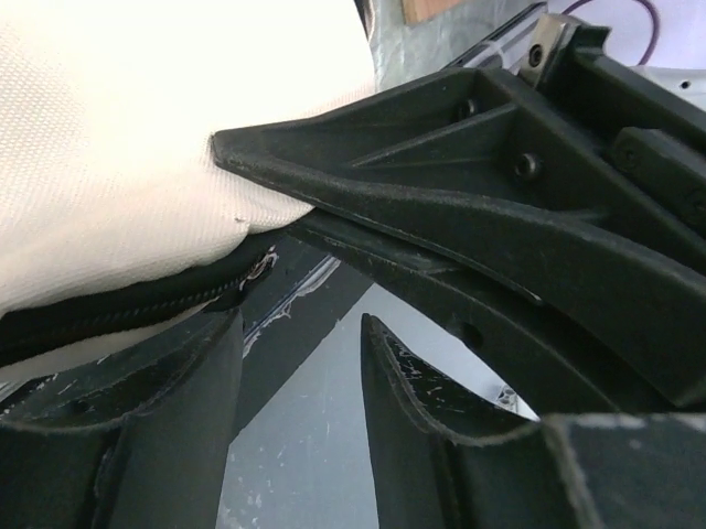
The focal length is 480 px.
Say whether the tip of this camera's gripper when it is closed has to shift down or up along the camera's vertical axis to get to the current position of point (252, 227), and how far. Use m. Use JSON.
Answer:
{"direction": "up", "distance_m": 0.027}

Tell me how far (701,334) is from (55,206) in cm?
12.4

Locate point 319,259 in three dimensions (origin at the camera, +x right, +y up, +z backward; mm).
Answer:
(-26, 4, -356)

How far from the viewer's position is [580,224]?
0.317ft

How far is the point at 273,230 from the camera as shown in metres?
0.12

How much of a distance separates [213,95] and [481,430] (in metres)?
0.11

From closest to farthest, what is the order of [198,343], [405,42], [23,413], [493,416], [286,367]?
[493,416]
[198,343]
[23,413]
[286,367]
[405,42]

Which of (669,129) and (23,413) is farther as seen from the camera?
(23,413)

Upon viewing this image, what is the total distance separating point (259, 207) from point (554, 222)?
0.214ft

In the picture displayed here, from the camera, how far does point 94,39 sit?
0.11 m

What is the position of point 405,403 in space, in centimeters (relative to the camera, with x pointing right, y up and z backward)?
(0.9, -2.3, -8.0)

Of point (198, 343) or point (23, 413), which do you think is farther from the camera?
point (23, 413)

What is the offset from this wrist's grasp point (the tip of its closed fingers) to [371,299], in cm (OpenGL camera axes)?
(3.1, -1.2, -27.1)

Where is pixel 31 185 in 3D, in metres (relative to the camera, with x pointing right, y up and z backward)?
(-0.066, 0.016, -0.093)

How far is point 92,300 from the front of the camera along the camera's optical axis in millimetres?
89

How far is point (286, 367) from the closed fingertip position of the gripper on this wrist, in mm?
203

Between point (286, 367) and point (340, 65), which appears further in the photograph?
point (286, 367)

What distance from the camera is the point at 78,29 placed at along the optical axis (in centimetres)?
10.5

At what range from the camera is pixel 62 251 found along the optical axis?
91 mm

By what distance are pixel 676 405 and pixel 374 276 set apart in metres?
0.07

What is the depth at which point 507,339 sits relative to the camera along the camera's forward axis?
0.11m

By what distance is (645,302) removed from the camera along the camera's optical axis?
89mm

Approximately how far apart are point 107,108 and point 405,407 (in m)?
0.10

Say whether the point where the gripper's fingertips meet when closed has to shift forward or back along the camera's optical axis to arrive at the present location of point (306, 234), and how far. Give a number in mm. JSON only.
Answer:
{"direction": "back", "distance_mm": 24}

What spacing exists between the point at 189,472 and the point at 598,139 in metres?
0.12

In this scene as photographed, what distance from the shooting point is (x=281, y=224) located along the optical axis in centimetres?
11.6

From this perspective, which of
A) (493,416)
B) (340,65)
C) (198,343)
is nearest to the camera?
(493,416)
